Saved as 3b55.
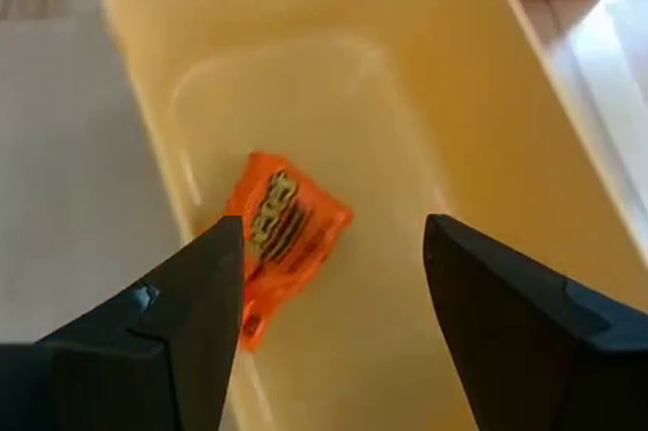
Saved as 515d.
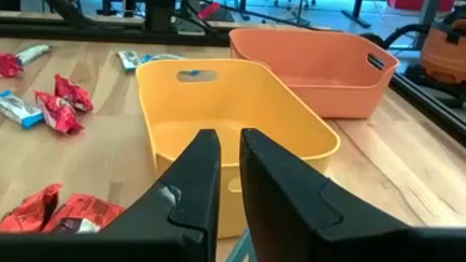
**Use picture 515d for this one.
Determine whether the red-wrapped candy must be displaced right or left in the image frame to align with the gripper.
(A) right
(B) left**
(A)

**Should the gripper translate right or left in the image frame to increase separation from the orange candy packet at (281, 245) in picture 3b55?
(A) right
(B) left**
(A)

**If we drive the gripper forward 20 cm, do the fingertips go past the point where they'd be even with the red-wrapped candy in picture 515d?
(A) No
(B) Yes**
(A)

